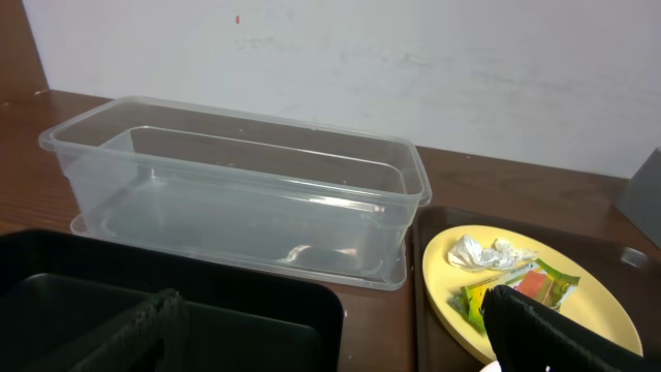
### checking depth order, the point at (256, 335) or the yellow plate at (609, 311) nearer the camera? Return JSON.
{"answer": "point at (256, 335)"}

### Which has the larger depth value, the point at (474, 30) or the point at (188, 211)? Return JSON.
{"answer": "point at (474, 30)"}

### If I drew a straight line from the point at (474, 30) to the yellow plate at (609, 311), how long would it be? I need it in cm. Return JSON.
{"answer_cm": 40.5}

